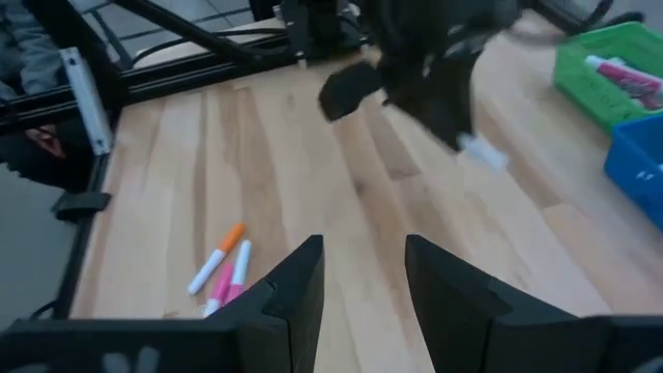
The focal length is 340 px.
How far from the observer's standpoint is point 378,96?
19.24 inches

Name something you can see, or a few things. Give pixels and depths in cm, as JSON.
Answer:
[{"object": "white-tipped marker", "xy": [484, 153], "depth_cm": 28.1}, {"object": "desk", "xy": [310, 177], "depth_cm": 41.3}]

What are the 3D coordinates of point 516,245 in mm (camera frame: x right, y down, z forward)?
(181, 55, 329)

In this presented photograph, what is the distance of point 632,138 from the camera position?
0.342 m

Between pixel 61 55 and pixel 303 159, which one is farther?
pixel 61 55

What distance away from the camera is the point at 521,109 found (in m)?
0.440

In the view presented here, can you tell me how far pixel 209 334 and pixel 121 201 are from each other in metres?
0.467

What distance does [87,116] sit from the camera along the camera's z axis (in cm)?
47.8

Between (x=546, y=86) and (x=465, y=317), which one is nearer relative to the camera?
(x=465, y=317)

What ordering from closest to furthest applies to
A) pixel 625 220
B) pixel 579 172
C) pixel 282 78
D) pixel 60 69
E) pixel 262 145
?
pixel 625 220
pixel 579 172
pixel 262 145
pixel 282 78
pixel 60 69

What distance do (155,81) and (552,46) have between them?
2.095 feet

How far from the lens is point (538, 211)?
34.8 centimetres

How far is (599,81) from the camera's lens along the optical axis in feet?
1.256

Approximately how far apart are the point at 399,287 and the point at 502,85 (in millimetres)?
335

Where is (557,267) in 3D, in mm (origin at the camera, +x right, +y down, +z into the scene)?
(210, 74, 311)

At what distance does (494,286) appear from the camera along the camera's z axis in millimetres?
70

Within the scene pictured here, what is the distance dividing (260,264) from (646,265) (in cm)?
36.4

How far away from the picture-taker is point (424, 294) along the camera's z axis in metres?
0.088
